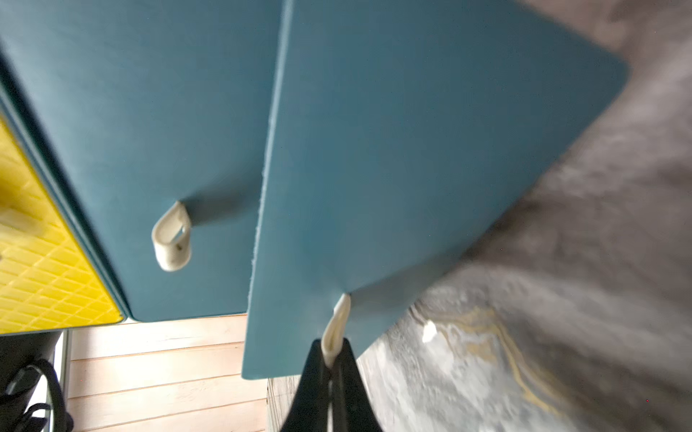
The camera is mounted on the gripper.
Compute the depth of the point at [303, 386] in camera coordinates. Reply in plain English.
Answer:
Measured from the camera, the point at [303, 386] is 68 millimeters away.
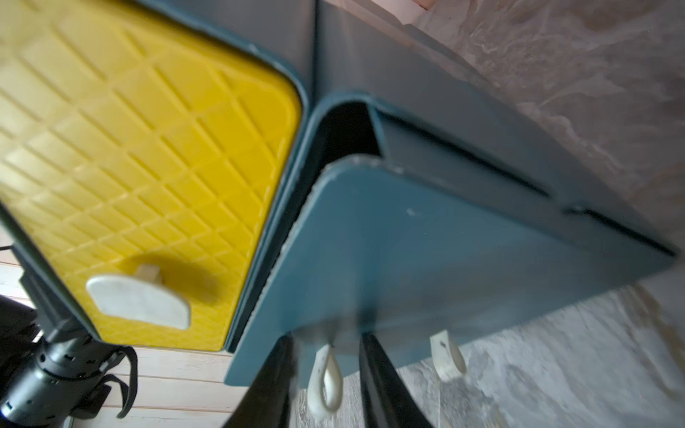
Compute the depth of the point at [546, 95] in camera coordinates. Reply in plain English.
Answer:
Measured from the camera, the point at [546, 95] is 154 millimeters away.
